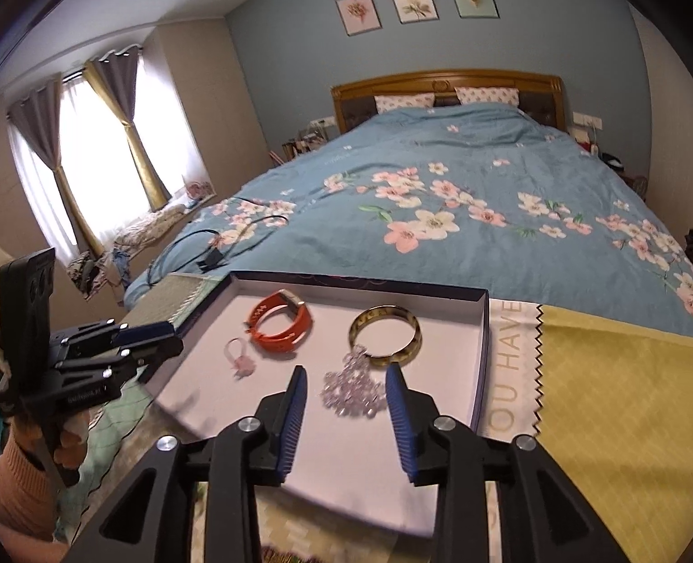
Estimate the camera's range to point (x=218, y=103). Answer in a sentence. The depth is 79.6 inches.
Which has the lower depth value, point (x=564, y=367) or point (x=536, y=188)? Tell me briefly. Going with point (x=564, y=367).
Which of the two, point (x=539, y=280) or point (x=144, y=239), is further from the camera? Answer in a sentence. Point (x=144, y=239), it's more distant.
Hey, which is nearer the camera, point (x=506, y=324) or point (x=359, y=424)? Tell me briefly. Point (x=359, y=424), by the look of it.
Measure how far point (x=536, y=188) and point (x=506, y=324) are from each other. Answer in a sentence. That's roughly 26.4 inches.
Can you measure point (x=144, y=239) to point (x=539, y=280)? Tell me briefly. roughly 90.7 inches
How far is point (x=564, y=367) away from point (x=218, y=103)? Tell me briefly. Straight line: 114.3 inches.
